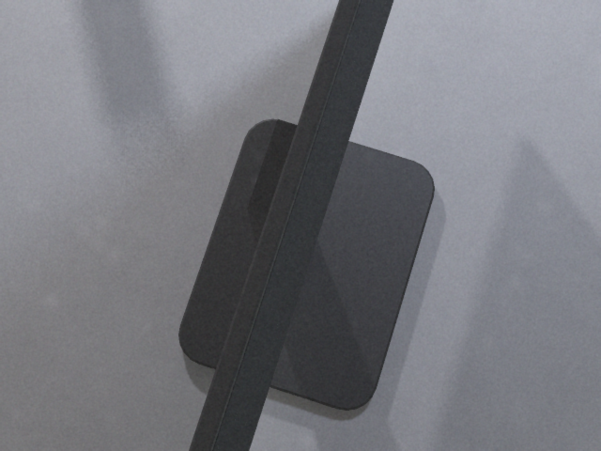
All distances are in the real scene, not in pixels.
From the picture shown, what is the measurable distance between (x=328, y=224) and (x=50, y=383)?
10.47 inches

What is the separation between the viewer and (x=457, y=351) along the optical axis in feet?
2.635

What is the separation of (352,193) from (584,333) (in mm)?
227

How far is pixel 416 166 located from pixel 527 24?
0.170m

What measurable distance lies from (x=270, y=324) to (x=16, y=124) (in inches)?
17.50

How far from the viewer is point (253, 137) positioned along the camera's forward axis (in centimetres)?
83.0

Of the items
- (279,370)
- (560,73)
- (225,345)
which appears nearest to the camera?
(225,345)

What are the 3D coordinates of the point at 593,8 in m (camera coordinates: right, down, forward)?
(0.263, -0.194, 0.866)

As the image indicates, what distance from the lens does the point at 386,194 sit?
82.0cm

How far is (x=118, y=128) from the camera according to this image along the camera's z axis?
842 mm

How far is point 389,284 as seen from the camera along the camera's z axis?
0.804m

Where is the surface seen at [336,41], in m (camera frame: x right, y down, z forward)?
(0.015, -0.076, 0.401)

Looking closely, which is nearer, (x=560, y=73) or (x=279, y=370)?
(x=279, y=370)

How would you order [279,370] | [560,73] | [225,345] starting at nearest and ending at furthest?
[225,345], [279,370], [560,73]

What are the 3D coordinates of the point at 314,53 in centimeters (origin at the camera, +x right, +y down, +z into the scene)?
(1.2, -15.3, 85.6)

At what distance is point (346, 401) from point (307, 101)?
436 mm

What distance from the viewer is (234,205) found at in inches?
32.19

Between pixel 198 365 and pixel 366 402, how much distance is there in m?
0.142

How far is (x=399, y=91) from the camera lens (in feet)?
2.786

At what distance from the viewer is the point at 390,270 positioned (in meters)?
0.807

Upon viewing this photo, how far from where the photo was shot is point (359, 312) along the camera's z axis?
2.623ft

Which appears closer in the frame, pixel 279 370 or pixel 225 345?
pixel 225 345
